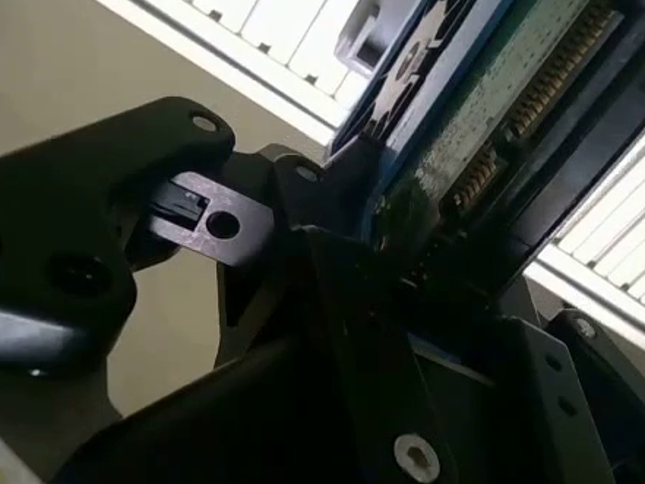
Query: Which one is more in the foreground, the spot at pixel (449, 386) or the spot at pixel (182, 282)?
Result: the spot at pixel (449, 386)
Query: In this picture, how far from the camera is the spot at pixel (163, 334)? Round it.
Result: approx. 173 centimeters
Query: Are the camera and the spot at pixel (149, 253) separated by more than 20 centimeters? Return a boolean.
Result: false
